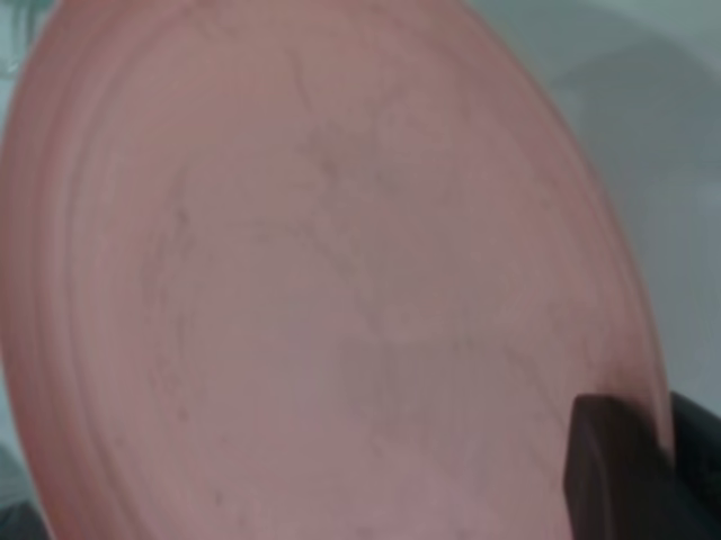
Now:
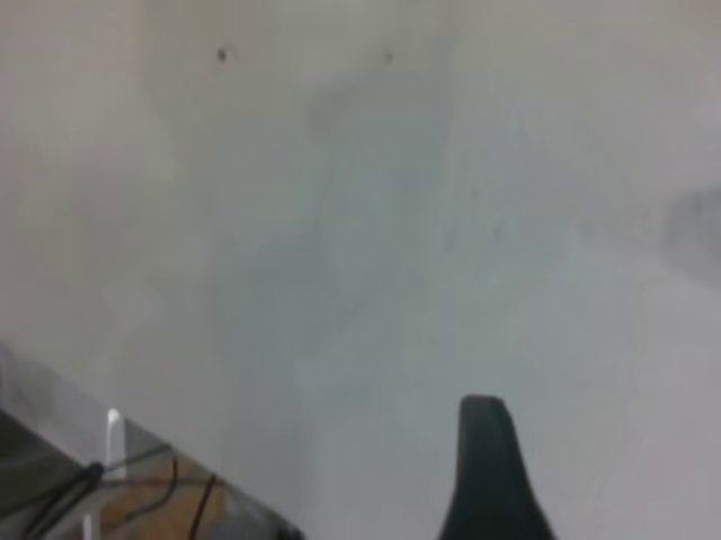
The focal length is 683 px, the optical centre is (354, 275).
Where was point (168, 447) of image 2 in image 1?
out of view
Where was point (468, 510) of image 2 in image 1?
on the gripper
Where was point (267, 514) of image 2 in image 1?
out of view
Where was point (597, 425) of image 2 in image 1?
out of view
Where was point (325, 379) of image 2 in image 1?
out of view
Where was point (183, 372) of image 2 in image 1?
out of view
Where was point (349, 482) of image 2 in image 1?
out of view
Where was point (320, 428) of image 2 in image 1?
out of view
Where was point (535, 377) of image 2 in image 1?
out of view
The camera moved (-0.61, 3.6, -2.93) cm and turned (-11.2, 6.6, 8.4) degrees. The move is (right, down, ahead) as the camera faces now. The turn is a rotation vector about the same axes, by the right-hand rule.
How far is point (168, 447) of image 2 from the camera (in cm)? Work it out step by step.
Match in image 1: out of view, so can't triangulate
Depth by eye: about 41.9 cm
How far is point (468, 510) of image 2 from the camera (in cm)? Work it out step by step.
Match in image 1: it moves with the camera, so can't triangulate
Depth by eye: about 8.8 cm
